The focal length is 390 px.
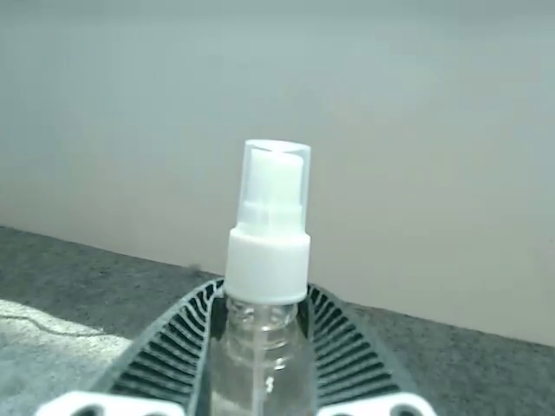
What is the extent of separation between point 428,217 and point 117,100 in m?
0.255

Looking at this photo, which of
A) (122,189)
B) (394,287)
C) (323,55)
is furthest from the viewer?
(122,189)

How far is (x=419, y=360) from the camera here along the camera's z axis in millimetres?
248

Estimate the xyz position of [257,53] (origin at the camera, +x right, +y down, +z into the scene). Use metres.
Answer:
(-0.020, -0.104, 0.263)

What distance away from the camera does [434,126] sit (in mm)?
241

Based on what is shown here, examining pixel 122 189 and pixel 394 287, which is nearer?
pixel 394 287

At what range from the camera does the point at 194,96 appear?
0.291m

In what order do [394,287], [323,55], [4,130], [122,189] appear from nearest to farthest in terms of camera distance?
[323,55]
[394,287]
[122,189]
[4,130]

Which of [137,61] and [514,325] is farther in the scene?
[137,61]

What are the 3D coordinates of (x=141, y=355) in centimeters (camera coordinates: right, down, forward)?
(-3.2, 3.2, 8.6)

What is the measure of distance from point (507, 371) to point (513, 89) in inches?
6.63

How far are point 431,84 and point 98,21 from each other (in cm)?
24.7

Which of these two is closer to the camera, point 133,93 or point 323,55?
point 323,55

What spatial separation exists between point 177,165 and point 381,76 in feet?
0.564

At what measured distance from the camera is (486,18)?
0.213 metres

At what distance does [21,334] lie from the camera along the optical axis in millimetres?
265

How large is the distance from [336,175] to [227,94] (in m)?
0.097

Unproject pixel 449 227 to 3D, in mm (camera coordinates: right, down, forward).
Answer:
(107, 12, 259)

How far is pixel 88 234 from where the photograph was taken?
14.95 inches

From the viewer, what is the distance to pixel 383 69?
0.786 ft

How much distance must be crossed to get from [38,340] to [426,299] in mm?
266

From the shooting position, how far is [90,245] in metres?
0.383

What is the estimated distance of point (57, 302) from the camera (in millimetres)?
297
